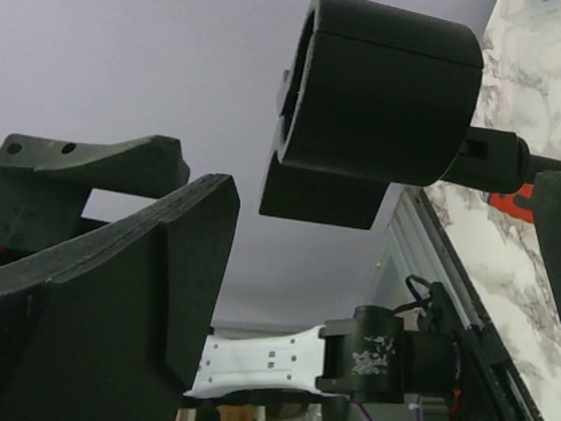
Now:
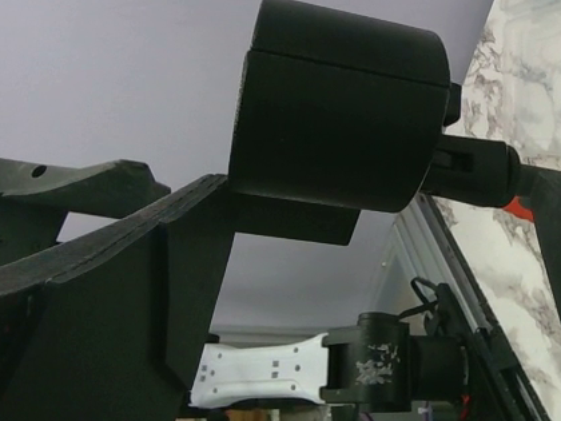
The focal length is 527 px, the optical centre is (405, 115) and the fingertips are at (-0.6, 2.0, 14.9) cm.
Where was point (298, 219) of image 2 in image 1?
[324, 203]
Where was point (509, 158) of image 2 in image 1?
[520, 148]
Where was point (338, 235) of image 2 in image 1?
[360, 220]
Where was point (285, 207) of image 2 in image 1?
[317, 188]
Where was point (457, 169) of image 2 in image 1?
[473, 156]
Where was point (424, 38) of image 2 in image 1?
[458, 28]
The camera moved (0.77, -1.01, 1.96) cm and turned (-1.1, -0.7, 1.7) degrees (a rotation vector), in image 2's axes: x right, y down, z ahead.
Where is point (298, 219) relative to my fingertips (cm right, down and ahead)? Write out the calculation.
Match in image 1: (324, 203)
Lens distortion: small
With the camera's turn undone = (324, 203) rotated by (1.1, 0.7, -1.7) degrees = (333, 195)
Shift in x = 333 - 298 = 35 px
Pixels from centre = 333 - 405 = -72 px
Depth = (focal length · move right - pixels from centre · move ahead) / shift = (527 · 0.77 - (-72) · 1.96) / 35 = (405.79 - (-141.12)) / 35 = 546.91 / 35 = 15.6 cm
Right of the camera = (x - centre x) · depth / focal length = (298 - 405) · 15.6 / 527 = -3.2 cm
Down from the camera = (y - centre y) · depth / focal length = (219 - 115) · 15.6 / 527 = 3.1 cm
Offset = (right, down, depth) - fingertips = (-3.2, 3.1, 15.6) - (-0.6, 2.0, 14.9) = (-2.6, 1.1, 0.7) cm
Between the fingers? maybe
